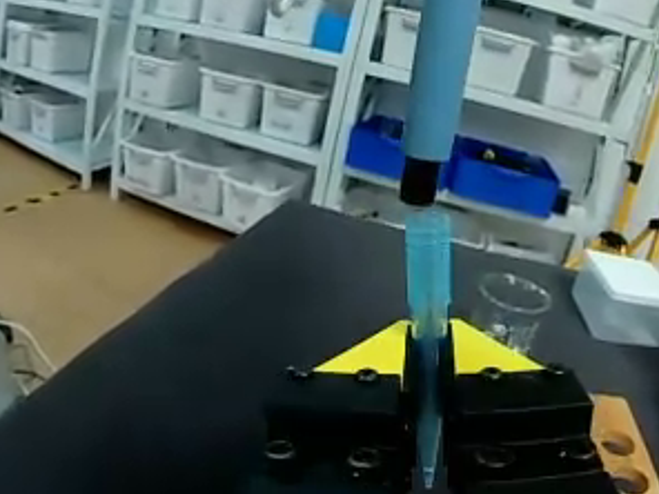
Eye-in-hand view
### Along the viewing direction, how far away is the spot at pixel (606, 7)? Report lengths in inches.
54

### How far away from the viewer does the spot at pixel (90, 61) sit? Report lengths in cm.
261

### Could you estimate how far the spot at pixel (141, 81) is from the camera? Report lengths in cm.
207

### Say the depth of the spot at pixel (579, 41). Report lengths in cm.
139

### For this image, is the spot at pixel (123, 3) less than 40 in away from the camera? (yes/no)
no

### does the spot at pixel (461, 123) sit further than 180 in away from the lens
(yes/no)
no

